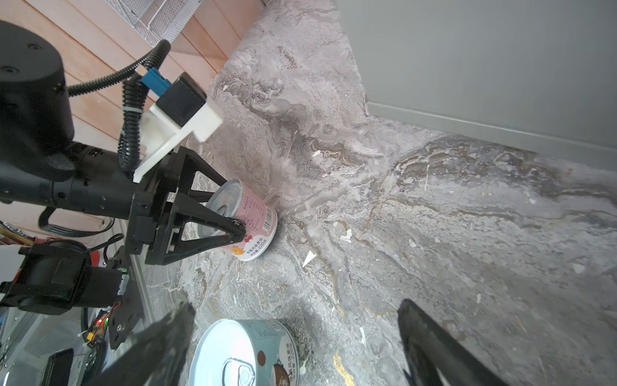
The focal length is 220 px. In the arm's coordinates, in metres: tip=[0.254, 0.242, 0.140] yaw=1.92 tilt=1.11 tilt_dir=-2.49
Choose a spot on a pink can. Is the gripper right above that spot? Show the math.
Pink can: at (234, 201)
Where the gripper would land: (367, 320)
Error right in the picture ≈ -0.108 m
Error up in the picture ≈ 0.109 m
Picture right, in the arm's axes = (cos(yaw), sin(yaw)) = (cos(1.92), sin(1.92)) = (-0.342, 0.940)
Picture up, in the arm's axes = (-sin(yaw), cos(yaw)) = (-0.940, -0.342)
Move = error right × picture right + error up × picture up = -0.108 × (-0.342, 0.940) + 0.109 × (-0.940, -0.342) = (-0.066, -0.139) m
Target = tip + move = (0.254, 0.242) + (-0.066, -0.139) = (0.188, 0.103) m
Length of the move = √((-0.066)² + (-0.139)²) = 0.154 m
Lined up (within 0.02 m)? 0.154 ≥ 0.02, so no
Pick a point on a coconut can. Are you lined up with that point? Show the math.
Coconut can: at (247, 351)
Where the gripper would land: (367, 320)
Error right in the picture ≈ -0.082 m
Error up in the picture ≈ -0.019 m
Picture right, in the arm's axes = (cos(yaw), sin(yaw)) = (cos(1.92), sin(1.92)) = (-0.342, 0.940)
Picture up, in the arm's axes = (-sin(yaw), cos(yaw)) = (-0.940, -0.342)
Move = error right × picture right + error up × picture up = -0.082 × (-0.342, 0.940) + (-0.019) × (-0.940, -0.342) = (0.046, -0.071) m
Target = tip + move = (0.254, 0.242) + (0.046, -0.071) = (0.300, 0.171) m
Length of the move = √(0.046² + (-0.071)²) = 0.085 m
Lined up (within 0.02 m)? 0.085 ≥ 0.02, so no
